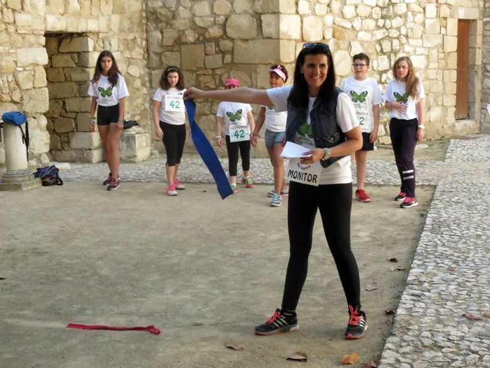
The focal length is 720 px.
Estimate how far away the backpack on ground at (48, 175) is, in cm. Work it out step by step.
Endpoints: (33, 175), (59, 175)
True size ≈ 31.3 cm
Apparent size = 59 - 33 = 26 px
Distance = focal length · true size / apparent size = 720 · 31.3 / 26 = 866.8 cm
